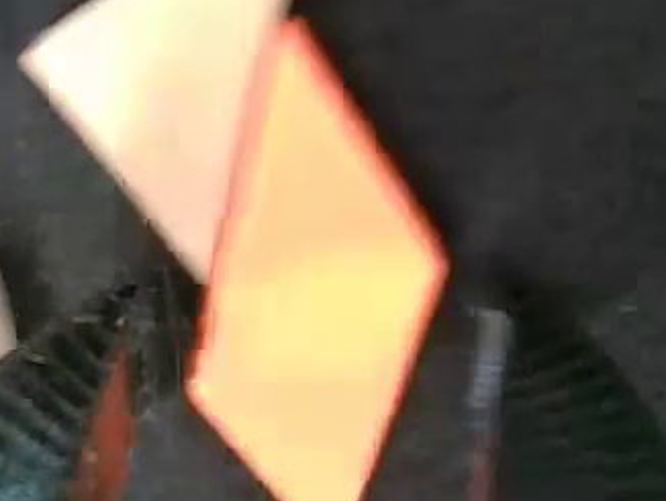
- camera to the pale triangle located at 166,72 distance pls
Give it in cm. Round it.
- I'd say 10 centimeters.
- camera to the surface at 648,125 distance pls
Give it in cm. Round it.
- I'd say 11 centimeters.
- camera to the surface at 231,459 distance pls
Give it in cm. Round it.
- I'd say 14 centimeters.
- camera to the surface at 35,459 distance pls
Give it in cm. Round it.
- I'd say 9 centimeters.
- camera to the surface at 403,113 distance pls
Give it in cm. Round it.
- I'd say 11 centimeters.
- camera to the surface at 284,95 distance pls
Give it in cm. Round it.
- I'd say 10 centimeters.
